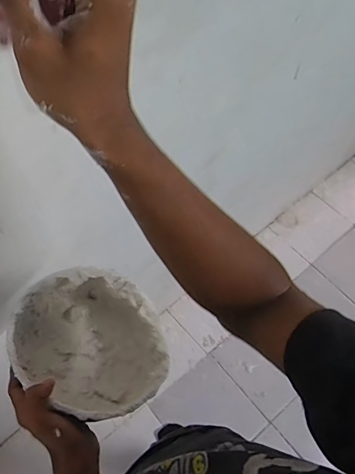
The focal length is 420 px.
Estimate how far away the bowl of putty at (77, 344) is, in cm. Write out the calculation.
Edge pixels: (6, 344), (166, 345)
True span ≈ 20.4 cm
Apparent span = √((166 - 6)² + (345 - 344)²) = 160 px
Depth = focal length · true span / apparent span = 420 · 20.4 / 160 = 53.5 cm
